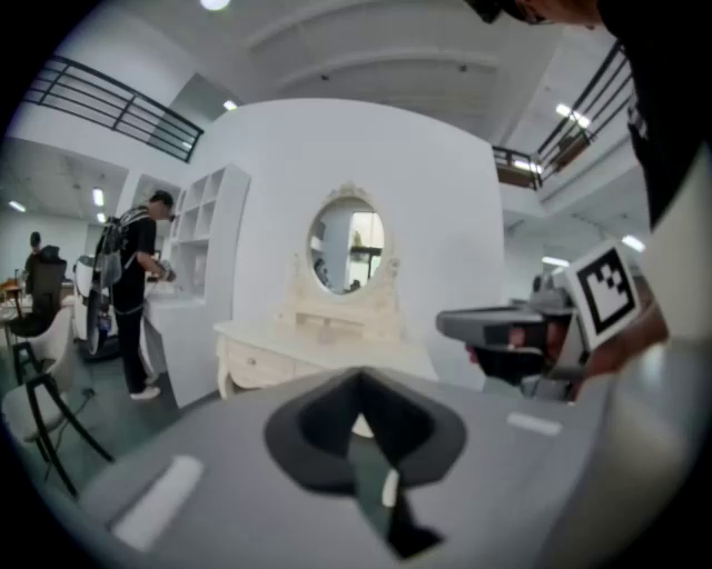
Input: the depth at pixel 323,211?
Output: 95.7cm.
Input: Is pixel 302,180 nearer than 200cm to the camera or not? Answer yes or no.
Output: Yes.
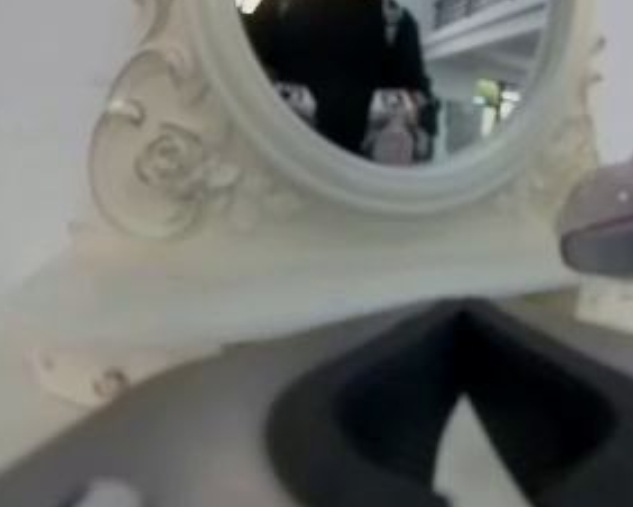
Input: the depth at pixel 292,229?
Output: 37.5cm.
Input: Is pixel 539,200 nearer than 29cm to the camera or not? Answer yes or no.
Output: No.
